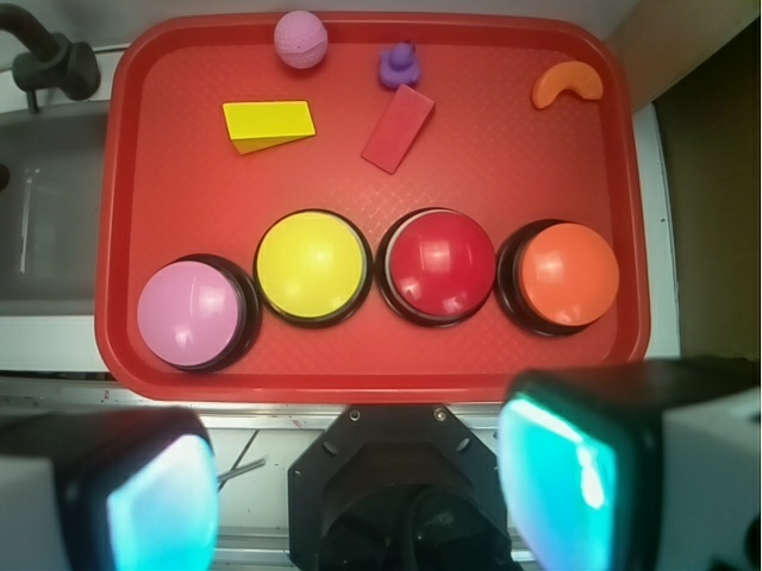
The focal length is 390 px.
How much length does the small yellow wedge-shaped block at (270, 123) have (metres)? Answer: About 0.065m
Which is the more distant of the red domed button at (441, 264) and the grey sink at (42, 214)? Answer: The grey sink
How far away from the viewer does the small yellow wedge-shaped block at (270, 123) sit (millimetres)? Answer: About 288mm
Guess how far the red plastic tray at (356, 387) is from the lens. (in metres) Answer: About 0.280m
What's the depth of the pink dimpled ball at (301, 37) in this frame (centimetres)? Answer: About 27.4cm
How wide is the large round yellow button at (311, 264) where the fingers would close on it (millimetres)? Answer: About 79mm
